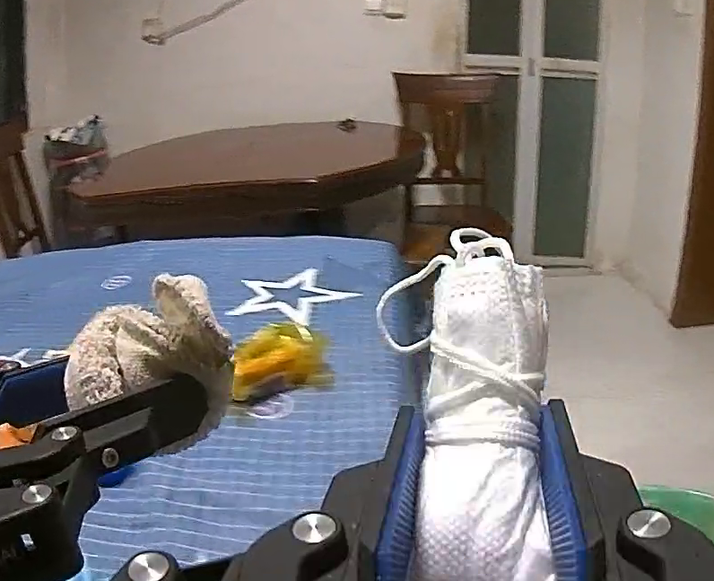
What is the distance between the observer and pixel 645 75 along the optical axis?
200.0cm

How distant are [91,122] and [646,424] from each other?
241.3 cm

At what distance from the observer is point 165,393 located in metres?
0.137

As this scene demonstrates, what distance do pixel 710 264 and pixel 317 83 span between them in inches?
68.25

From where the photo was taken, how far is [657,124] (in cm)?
192.4

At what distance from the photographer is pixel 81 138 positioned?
81.67 inches

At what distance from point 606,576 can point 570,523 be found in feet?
0.038

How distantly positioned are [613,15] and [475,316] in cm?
244.5

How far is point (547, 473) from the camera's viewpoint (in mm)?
94

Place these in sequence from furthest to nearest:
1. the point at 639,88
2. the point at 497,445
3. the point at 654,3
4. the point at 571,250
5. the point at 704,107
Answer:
the point at 571,250 > the point at 639,88 > the point at 654,3 > the point at 704,107 > the point at 497,445

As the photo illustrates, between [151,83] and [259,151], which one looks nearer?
[259,151]

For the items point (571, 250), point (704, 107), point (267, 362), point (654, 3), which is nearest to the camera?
point (267, 362)

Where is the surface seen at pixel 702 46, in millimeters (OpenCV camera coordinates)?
(1156, -875, 1504)

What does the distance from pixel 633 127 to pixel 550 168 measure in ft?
1.412

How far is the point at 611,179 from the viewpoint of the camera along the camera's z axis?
7.417ft

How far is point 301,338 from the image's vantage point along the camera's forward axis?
1.511 feet

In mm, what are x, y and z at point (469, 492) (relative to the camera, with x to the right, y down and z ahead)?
(19, 37, 95)

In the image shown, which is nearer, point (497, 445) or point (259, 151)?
point (497, 445)

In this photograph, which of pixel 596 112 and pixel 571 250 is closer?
pixel 596 112

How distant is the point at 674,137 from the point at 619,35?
1.871 ft

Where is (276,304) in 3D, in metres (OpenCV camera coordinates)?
(-0.089, 0.016, 0.606)

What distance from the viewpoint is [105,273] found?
729mm

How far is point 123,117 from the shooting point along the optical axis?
90.01 inches
